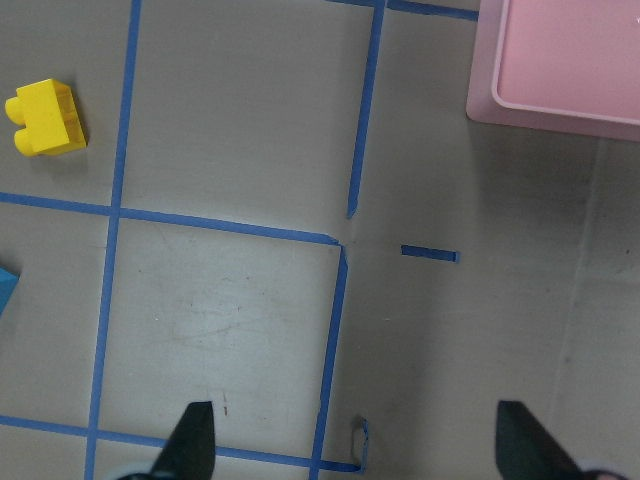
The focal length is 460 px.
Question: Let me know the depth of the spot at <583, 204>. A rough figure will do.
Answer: From the viewpoint of this photo, the spot at <583, 204> is 47 cm away.

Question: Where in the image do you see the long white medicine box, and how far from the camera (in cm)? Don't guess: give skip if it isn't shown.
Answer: skip

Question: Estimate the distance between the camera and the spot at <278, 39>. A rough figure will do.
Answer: The scene depth at the spot at <278, 39> is 46 cm.

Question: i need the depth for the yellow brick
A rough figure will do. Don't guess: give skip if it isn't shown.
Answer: The camera sees the yellow brick at a depth of 44 cm.

